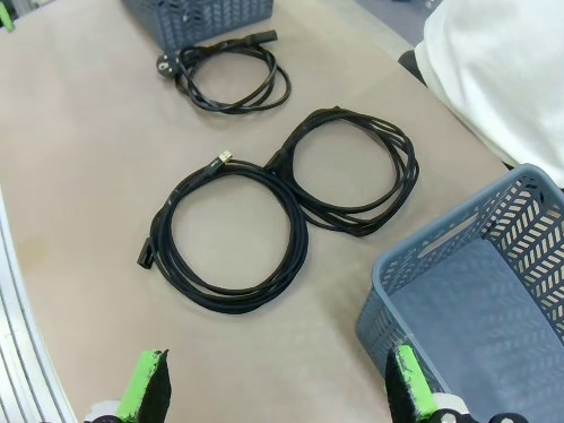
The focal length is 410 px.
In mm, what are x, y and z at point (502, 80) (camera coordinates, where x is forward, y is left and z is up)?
(462, -287, 174)

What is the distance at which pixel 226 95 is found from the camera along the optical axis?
546 millimetres

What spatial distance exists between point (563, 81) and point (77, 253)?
24.17 inches

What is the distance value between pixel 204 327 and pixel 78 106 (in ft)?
1.24

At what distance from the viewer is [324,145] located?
505 mm

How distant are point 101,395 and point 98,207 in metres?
0.22

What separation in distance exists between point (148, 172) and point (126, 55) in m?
0.25

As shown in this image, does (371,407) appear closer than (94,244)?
Yes

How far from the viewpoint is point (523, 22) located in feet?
1.31

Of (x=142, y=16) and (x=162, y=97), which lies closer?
(x=162, y=97)

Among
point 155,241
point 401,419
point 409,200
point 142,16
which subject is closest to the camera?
point 401,419

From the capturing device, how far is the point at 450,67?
515 mm

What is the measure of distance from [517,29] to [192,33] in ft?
1.51

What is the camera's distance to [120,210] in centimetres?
44.7

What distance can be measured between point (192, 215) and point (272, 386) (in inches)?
8.01

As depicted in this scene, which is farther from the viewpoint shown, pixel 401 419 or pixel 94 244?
pixel 94 244

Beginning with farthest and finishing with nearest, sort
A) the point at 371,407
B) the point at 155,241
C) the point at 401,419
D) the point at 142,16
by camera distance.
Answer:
the point at 142,16 → the point at 155,241 → the point at 371,407 → the point at 401,419

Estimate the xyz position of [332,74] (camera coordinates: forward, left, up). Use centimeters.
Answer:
(57.7, -7.5, 20.3)

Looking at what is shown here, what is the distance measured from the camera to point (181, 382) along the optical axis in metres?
0.35

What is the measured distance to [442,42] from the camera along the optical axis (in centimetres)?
52.2

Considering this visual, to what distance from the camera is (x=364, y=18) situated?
7.009 ft

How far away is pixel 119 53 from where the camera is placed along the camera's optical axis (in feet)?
1.96

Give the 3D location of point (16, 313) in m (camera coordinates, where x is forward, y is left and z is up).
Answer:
(0.503, 0.395, -0.145)
